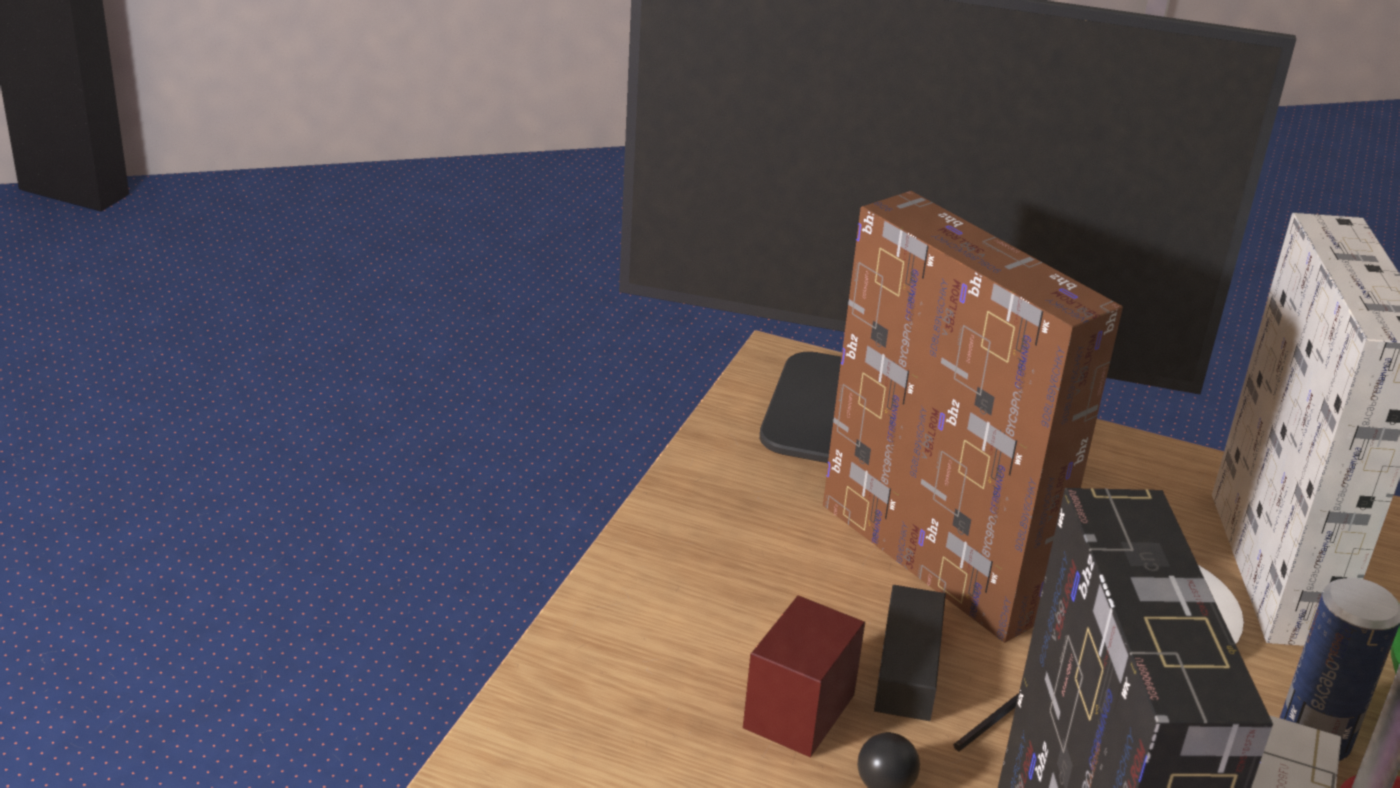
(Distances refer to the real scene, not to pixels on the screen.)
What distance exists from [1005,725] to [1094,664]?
334 mm

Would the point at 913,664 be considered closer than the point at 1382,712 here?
No

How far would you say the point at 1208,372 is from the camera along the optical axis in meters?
2.86

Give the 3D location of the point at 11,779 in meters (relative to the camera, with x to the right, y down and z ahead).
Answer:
(-0.798, 0.447, 1.931)

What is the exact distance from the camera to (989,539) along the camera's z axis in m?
1.26

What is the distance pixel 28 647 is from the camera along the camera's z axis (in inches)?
83.30

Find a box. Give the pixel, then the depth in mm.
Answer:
[1315,424], 1232 mm

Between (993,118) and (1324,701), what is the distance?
0.52 m

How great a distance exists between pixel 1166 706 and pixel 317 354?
2.12 m

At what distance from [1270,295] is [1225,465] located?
164 mm

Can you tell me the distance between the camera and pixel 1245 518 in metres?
1.37

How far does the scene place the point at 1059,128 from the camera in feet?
4.40

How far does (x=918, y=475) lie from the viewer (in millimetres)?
1303

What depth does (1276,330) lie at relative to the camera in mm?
1330

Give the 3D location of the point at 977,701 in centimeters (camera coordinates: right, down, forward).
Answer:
(20.4, 22.6, 122.7)

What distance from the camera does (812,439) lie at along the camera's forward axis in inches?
58.35

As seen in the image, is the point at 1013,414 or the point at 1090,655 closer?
the point at 1090,655

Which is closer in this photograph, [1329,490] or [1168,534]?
[1168,534]
